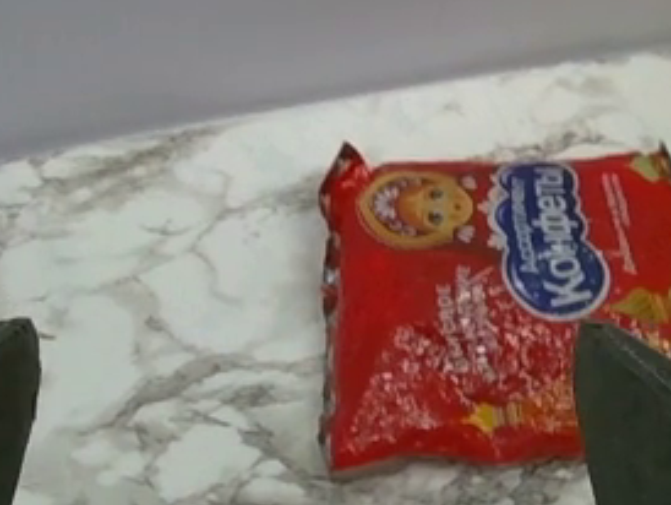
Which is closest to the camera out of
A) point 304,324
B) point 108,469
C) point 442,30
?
point 108,469

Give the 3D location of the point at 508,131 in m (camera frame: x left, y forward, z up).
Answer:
(-0.124, 0.685, 0.087)

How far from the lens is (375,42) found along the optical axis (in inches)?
26.55

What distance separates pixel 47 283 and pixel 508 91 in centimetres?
35.4

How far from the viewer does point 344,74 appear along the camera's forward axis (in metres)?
0.692

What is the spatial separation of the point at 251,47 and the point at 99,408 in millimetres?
259

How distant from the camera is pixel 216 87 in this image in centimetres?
67.3

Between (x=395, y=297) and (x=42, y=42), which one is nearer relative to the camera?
(x=395, y=297)

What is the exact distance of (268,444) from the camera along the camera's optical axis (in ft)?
1.801

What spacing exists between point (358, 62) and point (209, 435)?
11.39 inches

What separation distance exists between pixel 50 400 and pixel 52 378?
15mm

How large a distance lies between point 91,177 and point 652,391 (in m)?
0.588

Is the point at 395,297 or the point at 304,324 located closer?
the point at 395,297

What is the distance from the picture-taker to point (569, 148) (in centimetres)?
67.6

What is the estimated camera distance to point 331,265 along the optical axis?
0.583m

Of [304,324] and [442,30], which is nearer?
[304,324]

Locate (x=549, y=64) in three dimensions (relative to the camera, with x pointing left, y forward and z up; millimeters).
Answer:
(-163, 726, 143)

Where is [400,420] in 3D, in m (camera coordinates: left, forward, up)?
(-0.035, 0.519, -0.090)

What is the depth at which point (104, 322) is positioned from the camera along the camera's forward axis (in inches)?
23.43

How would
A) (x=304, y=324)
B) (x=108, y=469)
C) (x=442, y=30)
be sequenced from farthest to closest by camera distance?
1. (x=442, y=30)
2. (x=304, y=324)
3. (x=108, y=469)

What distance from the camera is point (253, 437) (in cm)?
55.1

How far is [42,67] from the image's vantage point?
0.622 m

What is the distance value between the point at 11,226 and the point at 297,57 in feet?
0.740
